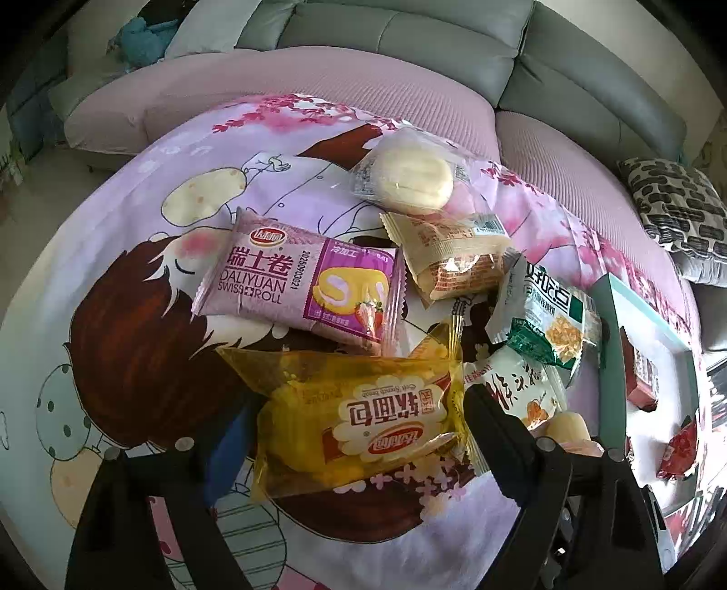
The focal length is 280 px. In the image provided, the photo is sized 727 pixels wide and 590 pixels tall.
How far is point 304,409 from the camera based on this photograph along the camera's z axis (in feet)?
0.289

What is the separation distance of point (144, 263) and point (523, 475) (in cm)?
21.3

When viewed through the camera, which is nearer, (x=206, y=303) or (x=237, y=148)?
(x=206, y=303)

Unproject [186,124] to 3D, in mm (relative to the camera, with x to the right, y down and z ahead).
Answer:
(-204, -220, 221)

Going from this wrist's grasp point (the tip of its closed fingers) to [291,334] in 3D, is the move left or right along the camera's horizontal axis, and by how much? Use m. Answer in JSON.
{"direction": "left", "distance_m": 0.037}

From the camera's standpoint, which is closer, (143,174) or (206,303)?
(206,303)

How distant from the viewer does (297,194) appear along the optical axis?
0.176 m

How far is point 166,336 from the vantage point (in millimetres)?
123

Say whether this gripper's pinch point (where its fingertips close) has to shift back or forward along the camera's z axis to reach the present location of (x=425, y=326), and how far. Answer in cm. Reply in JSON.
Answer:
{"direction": "forward", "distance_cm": 3.0}

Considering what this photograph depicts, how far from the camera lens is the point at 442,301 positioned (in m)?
0.169

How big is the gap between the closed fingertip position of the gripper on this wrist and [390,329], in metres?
0.031

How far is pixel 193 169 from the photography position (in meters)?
0.177

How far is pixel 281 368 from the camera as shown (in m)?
0.098

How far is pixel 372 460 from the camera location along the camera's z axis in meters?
0.094

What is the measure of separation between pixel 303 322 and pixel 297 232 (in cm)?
4.5

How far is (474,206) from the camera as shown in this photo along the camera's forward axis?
0.173 meters

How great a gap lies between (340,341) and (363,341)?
1.1cm

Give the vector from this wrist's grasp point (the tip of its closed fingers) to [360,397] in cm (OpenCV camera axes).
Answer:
(0.0, -0.6, -4.0)

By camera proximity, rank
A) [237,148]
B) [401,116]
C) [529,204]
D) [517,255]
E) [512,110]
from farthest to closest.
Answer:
[512,110] → [401,116] → [529,204] → [237,148] → [517,255]

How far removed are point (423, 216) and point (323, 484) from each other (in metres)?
0.157

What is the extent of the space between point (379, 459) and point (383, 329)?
61 mm

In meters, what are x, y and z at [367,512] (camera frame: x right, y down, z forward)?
(0.002, 0.094, 0.107)

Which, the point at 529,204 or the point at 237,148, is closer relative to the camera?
the point at 237,148

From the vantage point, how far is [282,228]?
0.131 metres

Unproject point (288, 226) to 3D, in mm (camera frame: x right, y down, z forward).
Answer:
(-37, -44, 133)

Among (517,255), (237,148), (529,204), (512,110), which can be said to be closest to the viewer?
(517,255)
